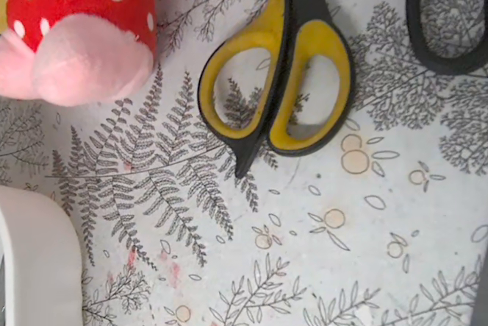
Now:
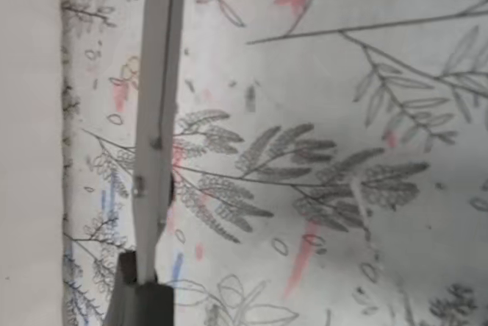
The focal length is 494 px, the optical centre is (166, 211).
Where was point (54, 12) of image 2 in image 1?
[78, 312]
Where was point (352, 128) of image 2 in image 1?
out of view
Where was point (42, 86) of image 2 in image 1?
out of view
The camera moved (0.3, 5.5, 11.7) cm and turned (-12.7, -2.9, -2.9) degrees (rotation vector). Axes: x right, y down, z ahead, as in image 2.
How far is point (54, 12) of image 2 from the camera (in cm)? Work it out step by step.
In image 1: (78, 312)
Lens distortion: small, but non-square pixels can throw off triangulation
Estimated depth ~ 16.9 cm
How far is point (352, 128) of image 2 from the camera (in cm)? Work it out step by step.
In image 1: out of view, so can't triangulate
Estimated depth ~ 12.8 cm
